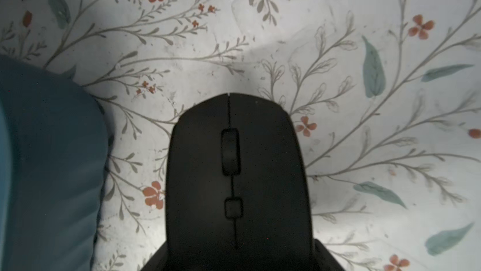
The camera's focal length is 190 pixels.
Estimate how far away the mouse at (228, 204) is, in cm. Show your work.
True size ≈ 5.5 cm
Edges: (165, 205), (309, 203)
Size in pixels = √((309 - 165)² + (205 - 203)²) = 144 px
Distance from the camera = focal length · true size / size in pixels = 190 · 5.5 / 144 = 7.3 cm
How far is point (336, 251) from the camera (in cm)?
12.7
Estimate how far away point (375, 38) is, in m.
0.12
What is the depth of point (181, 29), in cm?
12.4
